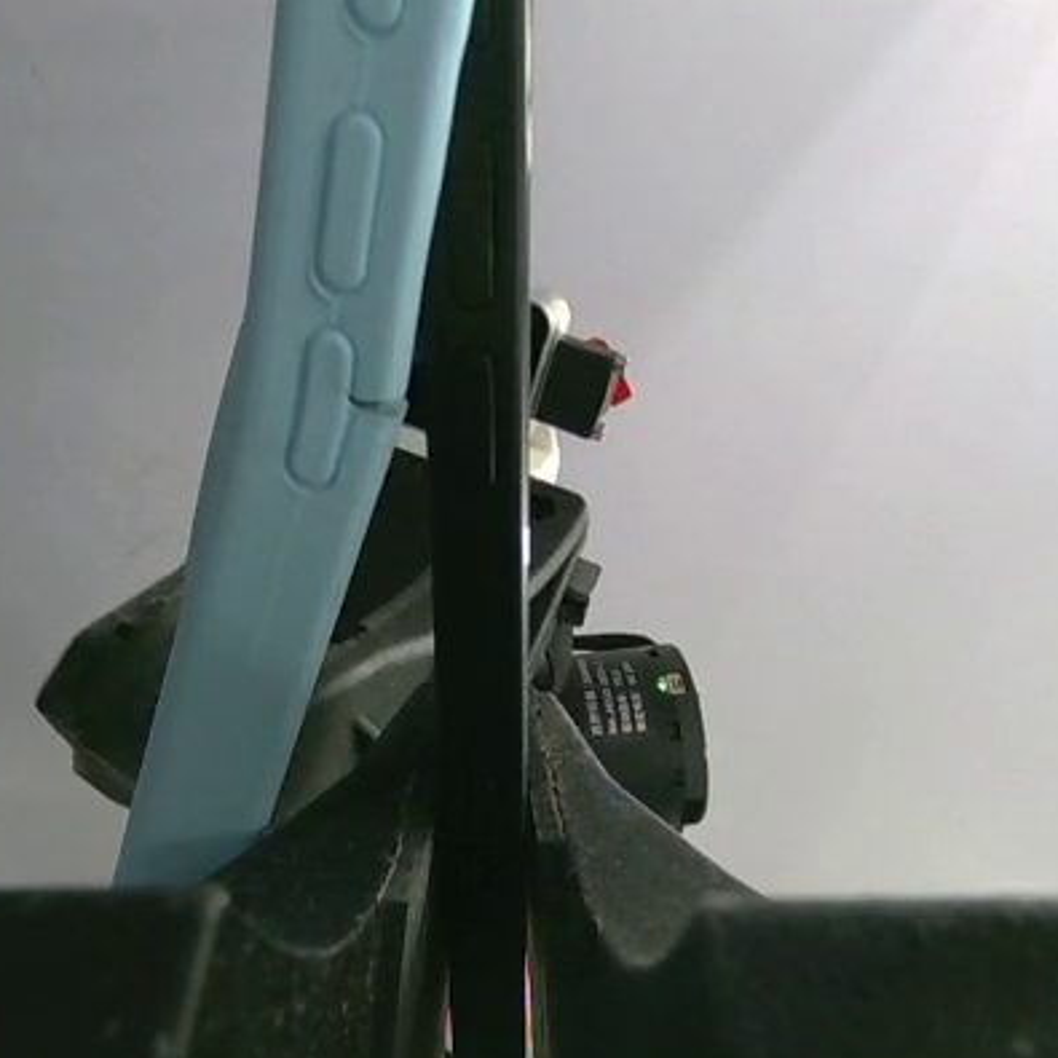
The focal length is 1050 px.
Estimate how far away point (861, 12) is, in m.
0.668
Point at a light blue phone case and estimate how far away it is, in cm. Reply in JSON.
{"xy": [373, 6], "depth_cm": 8.2}
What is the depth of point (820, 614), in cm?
76.6
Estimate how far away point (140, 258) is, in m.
0.670
